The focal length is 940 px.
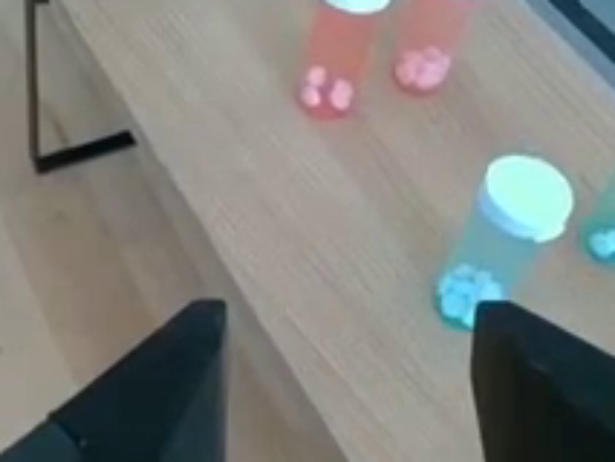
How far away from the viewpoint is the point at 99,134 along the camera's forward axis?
53.0cm

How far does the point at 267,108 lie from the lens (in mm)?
365

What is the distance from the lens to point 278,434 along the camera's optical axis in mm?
437

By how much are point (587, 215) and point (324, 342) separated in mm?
123

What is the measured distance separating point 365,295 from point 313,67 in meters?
0.10

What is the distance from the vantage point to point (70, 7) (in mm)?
380

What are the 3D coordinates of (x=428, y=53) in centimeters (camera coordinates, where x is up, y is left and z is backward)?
(7.1, -4.7, -36.6)

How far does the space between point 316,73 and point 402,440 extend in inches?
5.79

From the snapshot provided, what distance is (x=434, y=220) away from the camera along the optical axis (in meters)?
0.34

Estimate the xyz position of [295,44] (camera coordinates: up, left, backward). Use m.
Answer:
(0.080, 0.006, -0.391)

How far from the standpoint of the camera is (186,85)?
0.36 metres

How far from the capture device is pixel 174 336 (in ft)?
0.31

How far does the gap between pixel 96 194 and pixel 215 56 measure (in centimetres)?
16.0

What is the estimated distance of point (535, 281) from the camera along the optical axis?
33.8 centimetres

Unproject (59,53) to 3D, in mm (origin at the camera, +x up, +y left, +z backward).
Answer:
(111, 156, -565)

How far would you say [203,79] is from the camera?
1.206 feet
